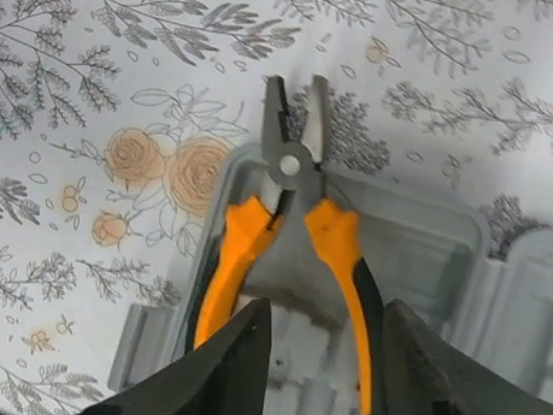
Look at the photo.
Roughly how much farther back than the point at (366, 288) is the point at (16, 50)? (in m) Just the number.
0.093
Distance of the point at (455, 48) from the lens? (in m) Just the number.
0.250
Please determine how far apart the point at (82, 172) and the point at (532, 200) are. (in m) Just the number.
0.220
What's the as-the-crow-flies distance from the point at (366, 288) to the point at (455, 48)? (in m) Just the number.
0.118
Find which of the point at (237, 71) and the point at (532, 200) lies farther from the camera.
point at (237, 71)
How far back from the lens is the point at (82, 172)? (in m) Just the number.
0.296
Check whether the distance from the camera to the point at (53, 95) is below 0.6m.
Yes
